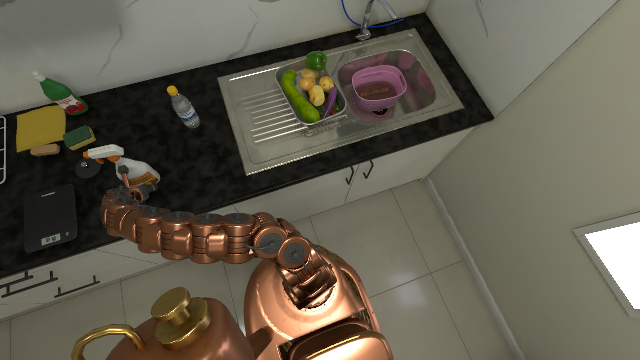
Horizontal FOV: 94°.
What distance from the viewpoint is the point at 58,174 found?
1157 mm

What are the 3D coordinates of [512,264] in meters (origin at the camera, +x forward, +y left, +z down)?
(1.528, -0.977, 0.429)

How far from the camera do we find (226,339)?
323mm

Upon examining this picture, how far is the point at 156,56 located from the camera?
1245 mm

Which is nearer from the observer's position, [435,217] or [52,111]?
[52,111]

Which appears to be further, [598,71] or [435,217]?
[435,217]

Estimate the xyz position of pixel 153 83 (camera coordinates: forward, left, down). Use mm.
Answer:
(1327, 734, -426)

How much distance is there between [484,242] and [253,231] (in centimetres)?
147.8

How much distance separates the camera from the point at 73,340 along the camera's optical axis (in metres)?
1.693

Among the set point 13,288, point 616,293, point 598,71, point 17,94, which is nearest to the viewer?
point 598,71

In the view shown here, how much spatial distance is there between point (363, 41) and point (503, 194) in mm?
996

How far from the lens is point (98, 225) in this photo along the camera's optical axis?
109.3 cm

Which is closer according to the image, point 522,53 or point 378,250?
point 522,53

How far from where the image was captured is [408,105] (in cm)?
155.5

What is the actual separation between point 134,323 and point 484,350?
203.7 centimetres

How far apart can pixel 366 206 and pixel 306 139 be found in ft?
3.100

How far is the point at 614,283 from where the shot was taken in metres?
1.047

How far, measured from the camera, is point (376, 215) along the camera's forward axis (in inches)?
79.92

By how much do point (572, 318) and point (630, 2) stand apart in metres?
1.189

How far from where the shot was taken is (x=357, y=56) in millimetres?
1432

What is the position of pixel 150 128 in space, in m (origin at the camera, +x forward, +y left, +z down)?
(1.246, 0.701, -0.213)

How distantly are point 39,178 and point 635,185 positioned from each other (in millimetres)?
2034

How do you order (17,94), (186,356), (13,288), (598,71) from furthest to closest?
(13,288), (17,94), (598,71), (186,356)
